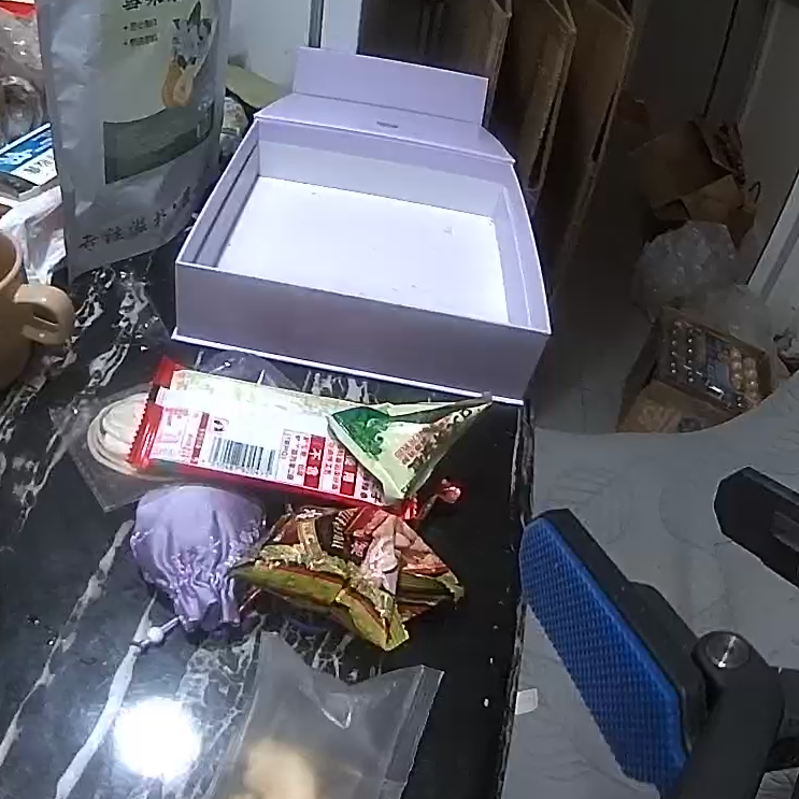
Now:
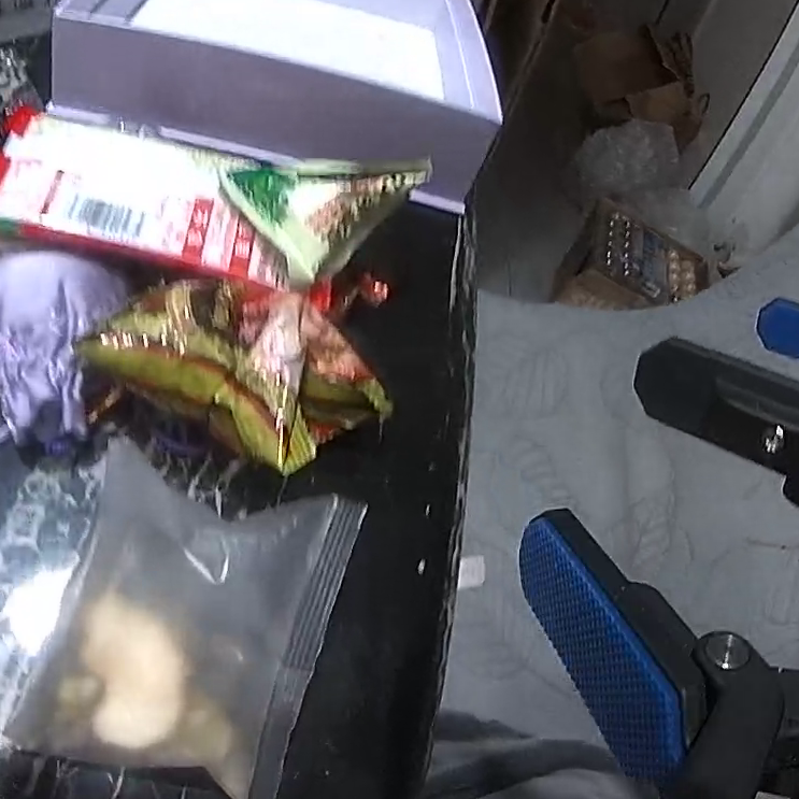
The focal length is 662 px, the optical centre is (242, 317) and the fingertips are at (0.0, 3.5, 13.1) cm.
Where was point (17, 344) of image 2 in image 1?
[185, 561]
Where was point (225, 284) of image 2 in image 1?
[339, 513]
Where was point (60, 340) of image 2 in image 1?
[217, 557]
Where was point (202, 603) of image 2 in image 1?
[331, 741]
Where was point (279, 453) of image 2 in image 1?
[382, 638]
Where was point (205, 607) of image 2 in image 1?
[333, 743]
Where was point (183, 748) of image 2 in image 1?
out of view
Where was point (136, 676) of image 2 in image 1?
[283, 791]
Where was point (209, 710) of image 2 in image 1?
out of view
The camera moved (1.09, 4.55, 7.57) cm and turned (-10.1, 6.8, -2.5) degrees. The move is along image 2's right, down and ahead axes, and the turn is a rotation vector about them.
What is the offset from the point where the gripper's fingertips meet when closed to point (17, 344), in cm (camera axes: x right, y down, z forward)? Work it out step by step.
Match in image 1: (185, 561)
Lens distortion: too large to triangulate
Depth by eye ≈ 20.0 cm
Right of the camera ≈ -7.1 cm
Down from the camera ≈ 0.8 cm
Offset = (right, down, depth) - fingertips = (-7.1, 0.8, 20.0) - (0.0, 3.5, 13.1) = (-7.1, -2.7, 6.9) cm
Between the fingers? no
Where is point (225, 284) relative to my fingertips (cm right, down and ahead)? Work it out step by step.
Match in image 1: (339, 513)
Lens distortion: too large to triangulate
Depth by eye ≈ 20.3 cm
Right of the camera = (x - centre x) * depth / focal length = (225 - 242) * 20.3 / 662 = -0.5 cm
Down from the camera = (y - centre y) * depth / focal length = (284 - 317) * 20.3 / 662 = -1.0 cm
Offset = (right, down, depth) - fingertips = (-0.5, -1.0, 20.3) - (0.0, 3.5, 13.1) = (-0.5, -4.5, 7.2) cm
Between the fingers? no
